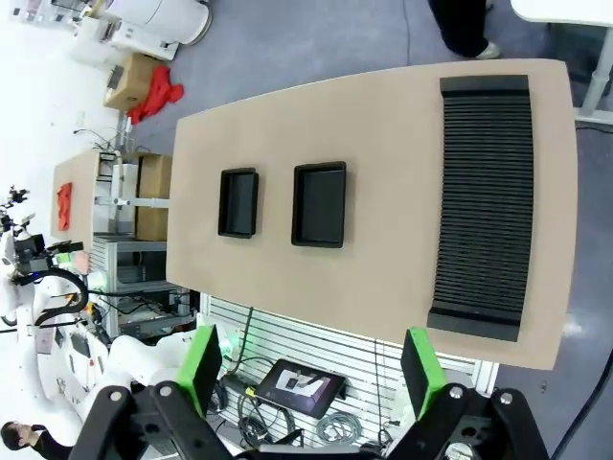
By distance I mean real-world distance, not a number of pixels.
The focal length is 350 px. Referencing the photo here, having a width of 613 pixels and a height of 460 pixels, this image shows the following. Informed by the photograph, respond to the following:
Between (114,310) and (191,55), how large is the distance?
2.170m

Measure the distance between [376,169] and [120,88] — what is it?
297.9 cm

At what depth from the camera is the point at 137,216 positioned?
235.3 centimetres

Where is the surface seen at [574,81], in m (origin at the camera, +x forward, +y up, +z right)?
(1.057, 0.691, 1.181)

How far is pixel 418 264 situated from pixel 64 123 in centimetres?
361.3

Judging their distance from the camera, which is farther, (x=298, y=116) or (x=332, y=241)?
(x=298, y=116)

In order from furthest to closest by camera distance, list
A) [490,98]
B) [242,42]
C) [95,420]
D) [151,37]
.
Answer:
[151,37] > [242,42] > [490,98] > [95,420]

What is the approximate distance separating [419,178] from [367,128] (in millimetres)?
167

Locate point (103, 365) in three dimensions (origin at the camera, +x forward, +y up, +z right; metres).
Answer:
(1.827, -0.811, -1.294)

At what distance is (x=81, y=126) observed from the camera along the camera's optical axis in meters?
2.904

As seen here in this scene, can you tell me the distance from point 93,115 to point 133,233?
1.563 m

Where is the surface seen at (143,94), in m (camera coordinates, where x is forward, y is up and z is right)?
(2.789, 1.365, -1.538)

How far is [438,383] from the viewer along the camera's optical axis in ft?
0.318

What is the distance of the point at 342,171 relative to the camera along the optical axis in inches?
28.99

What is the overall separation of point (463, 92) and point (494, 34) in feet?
3.811

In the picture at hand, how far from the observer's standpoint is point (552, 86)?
1.596ft

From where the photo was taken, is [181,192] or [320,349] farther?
[181,192]

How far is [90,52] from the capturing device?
2.533 metres

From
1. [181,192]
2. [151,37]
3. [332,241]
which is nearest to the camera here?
[332,241]

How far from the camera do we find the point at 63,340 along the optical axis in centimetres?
230.4

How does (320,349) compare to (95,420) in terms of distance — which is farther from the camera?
(320,349)

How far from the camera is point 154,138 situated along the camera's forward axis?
2.852 m

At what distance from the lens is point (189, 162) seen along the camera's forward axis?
1102 millimetres
